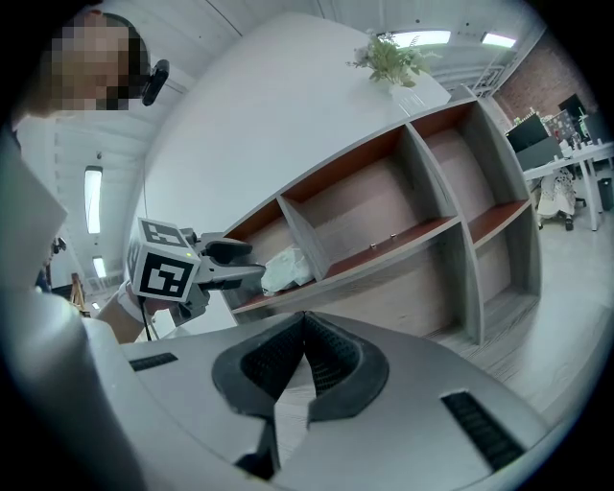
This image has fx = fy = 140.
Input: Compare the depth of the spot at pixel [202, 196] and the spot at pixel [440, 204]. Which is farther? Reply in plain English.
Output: I'd go with the spot at pixel [202, 196].
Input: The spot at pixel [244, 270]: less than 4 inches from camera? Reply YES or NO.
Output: NO.
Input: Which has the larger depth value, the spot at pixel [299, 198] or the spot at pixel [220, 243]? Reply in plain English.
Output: The farther one is the spot at pixel [299, 198].
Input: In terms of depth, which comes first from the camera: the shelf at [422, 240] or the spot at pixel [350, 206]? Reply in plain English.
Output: It's the shelf at [422, 240].
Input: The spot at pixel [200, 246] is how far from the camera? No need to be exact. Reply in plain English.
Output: About 8 inches from the camera.
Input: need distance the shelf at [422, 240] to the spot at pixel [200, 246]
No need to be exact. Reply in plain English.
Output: Best guess: 15 inches.
